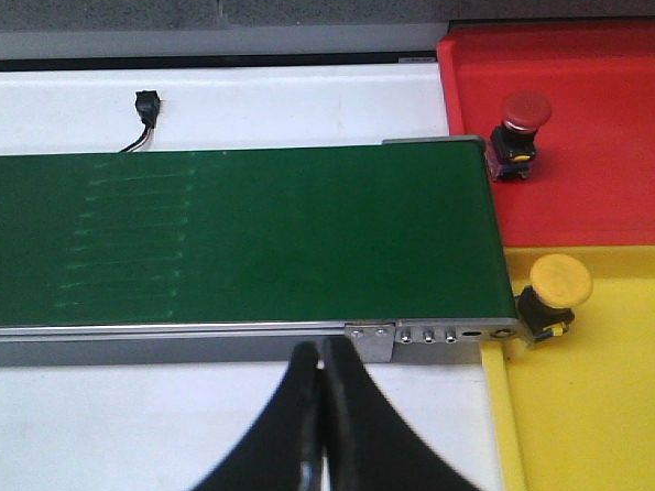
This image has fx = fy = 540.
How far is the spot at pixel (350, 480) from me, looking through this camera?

6.8 centimetres.

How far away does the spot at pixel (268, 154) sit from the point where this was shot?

41.9 centimetres.

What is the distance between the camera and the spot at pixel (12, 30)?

53.1 centimetres.

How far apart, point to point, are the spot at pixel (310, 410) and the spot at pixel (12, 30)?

59.2 centimetres.

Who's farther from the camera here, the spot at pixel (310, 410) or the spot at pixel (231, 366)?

The spot at pixel (231, 366).

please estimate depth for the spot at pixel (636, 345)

40.2 centimetres.

